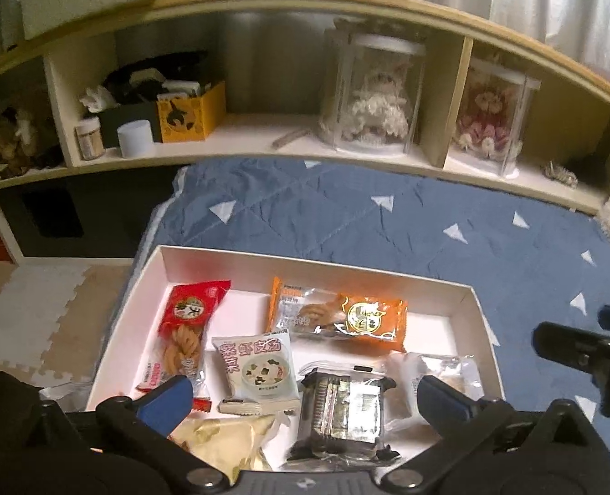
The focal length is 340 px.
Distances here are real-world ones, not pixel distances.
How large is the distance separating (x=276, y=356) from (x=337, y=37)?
0.482 metres

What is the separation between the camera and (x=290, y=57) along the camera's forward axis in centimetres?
69.3

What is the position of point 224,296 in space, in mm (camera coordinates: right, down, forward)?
(-74, 44, 305)

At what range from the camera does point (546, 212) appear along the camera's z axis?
1.681ft

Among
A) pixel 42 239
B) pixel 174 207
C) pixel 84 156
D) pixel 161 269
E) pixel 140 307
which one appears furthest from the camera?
pixel 42 239

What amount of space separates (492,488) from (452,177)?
579 millimetres

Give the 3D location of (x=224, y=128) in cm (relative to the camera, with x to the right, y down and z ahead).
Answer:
(-16.0, -24.5, 65.0)

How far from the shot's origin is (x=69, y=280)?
0.666 metres

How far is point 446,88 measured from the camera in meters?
0.481

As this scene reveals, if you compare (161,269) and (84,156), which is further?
(84,156)

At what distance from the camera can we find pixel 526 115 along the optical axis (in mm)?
499

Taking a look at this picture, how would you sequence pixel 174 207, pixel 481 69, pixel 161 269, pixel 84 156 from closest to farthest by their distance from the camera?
pixel 161 269
pixel 174 207
pixel 481 69
pixel 84 156

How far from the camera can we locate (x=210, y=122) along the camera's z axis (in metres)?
0.612

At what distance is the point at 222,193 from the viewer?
44.9 centimetres

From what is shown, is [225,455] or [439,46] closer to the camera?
[225,455]

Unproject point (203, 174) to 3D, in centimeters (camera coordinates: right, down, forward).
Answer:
(-15.3, -11.5, 49.7)

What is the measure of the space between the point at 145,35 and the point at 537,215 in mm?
911

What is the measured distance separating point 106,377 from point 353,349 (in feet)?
0.690

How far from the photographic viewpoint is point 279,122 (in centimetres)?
68.0

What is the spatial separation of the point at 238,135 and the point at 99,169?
27.6 centimetres

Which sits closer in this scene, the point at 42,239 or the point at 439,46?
the point at 439,46

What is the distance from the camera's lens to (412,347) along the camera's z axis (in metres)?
0.306

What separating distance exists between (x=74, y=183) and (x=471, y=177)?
2.548 ft
